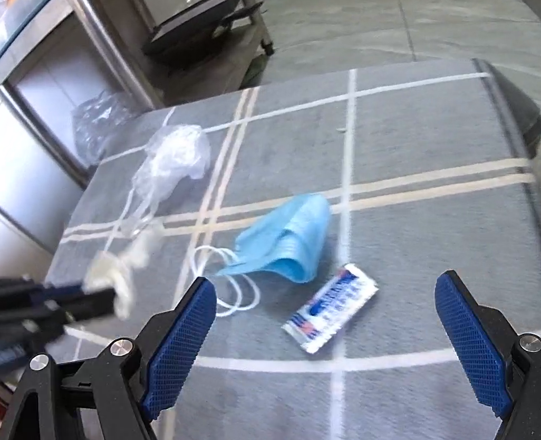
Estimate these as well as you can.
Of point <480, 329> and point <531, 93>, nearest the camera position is point <480, 329>.
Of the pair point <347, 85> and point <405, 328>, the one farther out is point <347, 85>.
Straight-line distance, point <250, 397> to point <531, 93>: 710mm.
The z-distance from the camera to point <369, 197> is 227mm.
